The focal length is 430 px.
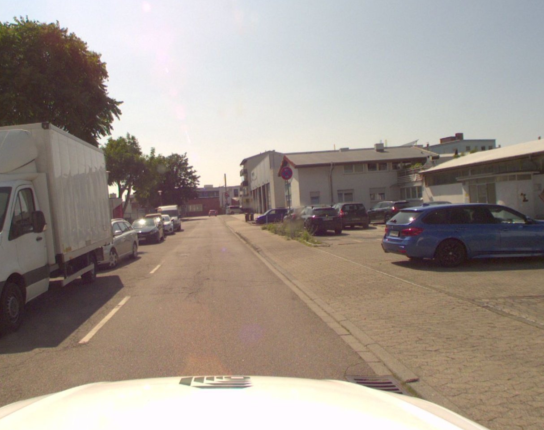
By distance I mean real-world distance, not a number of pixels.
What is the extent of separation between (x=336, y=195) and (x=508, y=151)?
16.4 metres

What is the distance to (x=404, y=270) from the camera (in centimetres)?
1006

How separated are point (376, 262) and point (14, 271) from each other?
8494mm

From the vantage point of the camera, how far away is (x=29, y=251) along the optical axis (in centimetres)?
625

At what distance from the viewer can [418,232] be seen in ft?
34.4

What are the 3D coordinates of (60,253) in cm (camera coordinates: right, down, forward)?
(-381, 69, 725)

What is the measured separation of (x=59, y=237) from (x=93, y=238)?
87.1 inches

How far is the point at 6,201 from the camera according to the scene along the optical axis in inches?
274

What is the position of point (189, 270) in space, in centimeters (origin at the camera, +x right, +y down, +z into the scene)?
(-225, 144, 1122)

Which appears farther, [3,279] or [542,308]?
[542,308]

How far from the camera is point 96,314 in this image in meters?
6.70

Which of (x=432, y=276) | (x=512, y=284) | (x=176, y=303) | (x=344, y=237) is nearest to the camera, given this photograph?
(x=176, y=303)

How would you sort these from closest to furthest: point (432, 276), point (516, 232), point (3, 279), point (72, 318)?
point (3, 279) < point (72, 318) < point (432, 276) < point (516, 232)

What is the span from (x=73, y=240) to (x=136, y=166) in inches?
1404

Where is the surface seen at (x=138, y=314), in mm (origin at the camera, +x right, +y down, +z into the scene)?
(-2183, 1564, 6701)

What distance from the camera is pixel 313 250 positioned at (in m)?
14.7

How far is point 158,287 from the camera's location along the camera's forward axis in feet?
29.0

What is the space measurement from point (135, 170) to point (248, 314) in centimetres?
3836

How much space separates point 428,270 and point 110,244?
305 inches

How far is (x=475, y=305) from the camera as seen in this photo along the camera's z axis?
6572mm

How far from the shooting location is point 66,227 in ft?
24.9

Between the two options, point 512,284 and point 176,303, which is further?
point 512,284

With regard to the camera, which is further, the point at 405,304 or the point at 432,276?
the point at 432,276
